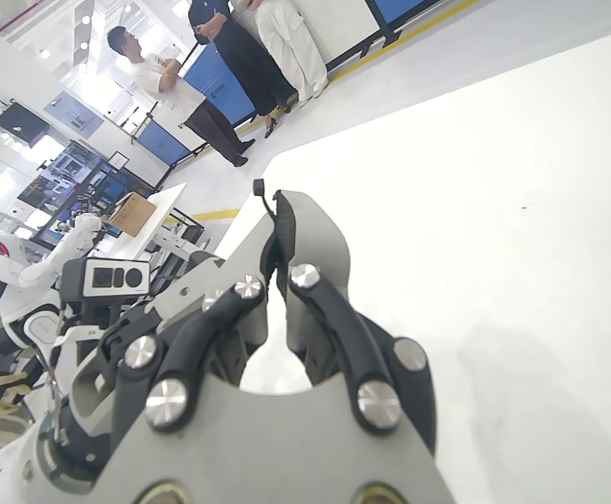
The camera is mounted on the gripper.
camera to the surface at x=330, y=80 distance pls
[centimeters] Format: JSON
Answer:
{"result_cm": 240.5}
How much distance separates the camera from the surface at x=412, y=293, in centimeters? Format: JSON
Answer:
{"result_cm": 29.0}
Give me the range from the camera to the surface at x=380, y=253. [centimeters] Format: JSON
Answer:
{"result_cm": 33.7}
How far off is the surface at x=610, y=451 from whoever took this picture, in centimeters? Format: JSON
Answer:
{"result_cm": 17.6}
